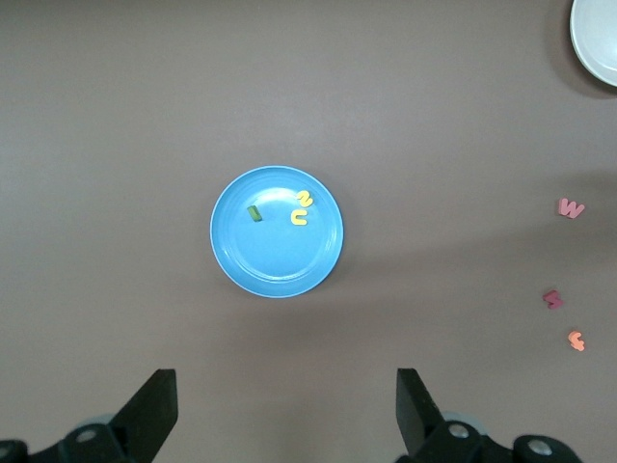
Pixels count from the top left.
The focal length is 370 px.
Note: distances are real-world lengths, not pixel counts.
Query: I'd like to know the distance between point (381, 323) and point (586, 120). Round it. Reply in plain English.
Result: It comes to 43 cm.
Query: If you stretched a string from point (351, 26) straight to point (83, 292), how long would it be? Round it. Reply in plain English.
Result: 58 cm or so.
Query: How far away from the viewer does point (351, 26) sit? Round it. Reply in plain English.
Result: Its depth is about 53 cm.
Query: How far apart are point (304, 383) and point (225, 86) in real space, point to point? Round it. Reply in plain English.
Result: Approximately 48 cm.
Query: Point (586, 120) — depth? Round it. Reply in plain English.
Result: It's roughly 54 cm from the lens.
